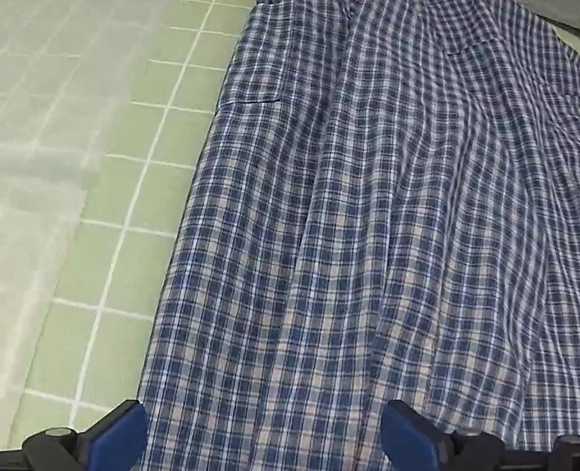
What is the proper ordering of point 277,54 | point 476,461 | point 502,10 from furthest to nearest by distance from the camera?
1. point 502,10
2. point 277,54
3. point 476,461

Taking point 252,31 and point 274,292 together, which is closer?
point 274,292

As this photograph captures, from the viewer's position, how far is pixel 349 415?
17.8 cm

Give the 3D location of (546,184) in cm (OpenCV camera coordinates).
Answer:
(17.1, -3.8, 28.7)

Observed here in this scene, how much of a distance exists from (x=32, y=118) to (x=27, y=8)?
153 millimetres

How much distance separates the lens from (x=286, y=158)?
0.865 feet

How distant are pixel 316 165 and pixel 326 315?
0.316ft

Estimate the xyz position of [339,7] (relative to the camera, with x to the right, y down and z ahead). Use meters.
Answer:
(0.039, -0.173, 0.333)

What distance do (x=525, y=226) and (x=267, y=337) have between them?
16.1cm

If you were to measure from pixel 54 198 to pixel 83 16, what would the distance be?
18.9 cm

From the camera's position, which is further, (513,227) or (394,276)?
(513,227)

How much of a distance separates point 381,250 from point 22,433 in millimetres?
180

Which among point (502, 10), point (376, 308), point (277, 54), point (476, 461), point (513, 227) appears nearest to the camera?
point (476, 461)

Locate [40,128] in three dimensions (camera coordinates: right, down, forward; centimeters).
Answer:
(-14.9, -6.9, 25.7)

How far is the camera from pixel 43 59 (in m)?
0.294

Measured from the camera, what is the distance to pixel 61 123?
0.262m

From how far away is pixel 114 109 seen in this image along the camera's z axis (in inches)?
10.79

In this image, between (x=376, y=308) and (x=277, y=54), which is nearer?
(x=376, y=308)

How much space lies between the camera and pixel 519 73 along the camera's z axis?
13.23 inches

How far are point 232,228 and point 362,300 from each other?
0.232 feet

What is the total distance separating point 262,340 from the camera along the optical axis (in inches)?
8.13

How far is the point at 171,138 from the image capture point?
26.8 cm

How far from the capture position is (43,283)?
20.6 centimetres
